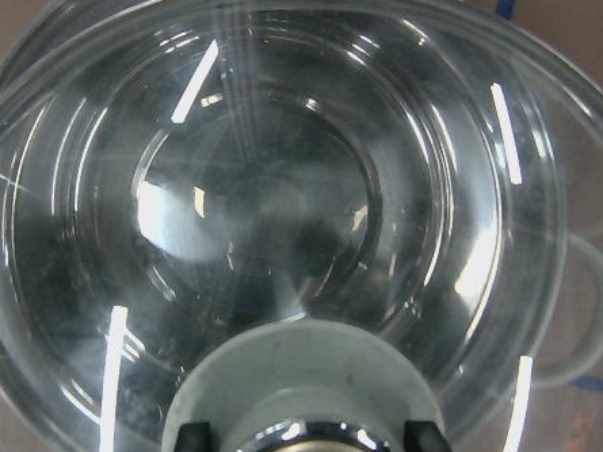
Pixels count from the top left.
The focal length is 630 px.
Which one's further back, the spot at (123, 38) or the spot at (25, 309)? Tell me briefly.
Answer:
The spot at (25, 309), it's more distant.
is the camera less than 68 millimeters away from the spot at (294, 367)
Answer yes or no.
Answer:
no
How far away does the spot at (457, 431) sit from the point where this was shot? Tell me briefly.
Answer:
The camera is 266 millimeters from the spot at (457, 431).
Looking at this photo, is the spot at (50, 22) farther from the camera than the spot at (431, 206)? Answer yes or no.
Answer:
no
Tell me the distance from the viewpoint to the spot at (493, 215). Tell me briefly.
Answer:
It's about 260 millimeters away.
